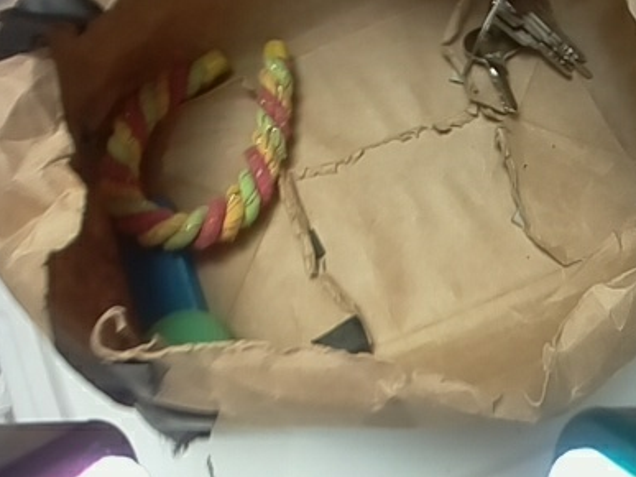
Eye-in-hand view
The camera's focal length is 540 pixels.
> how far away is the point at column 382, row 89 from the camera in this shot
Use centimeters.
Approx. 27.5 cm
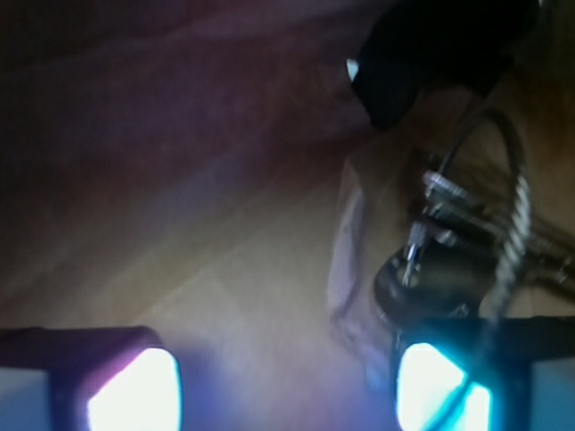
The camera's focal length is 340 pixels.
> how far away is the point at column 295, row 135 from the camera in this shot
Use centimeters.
Approx. 9.4 cm
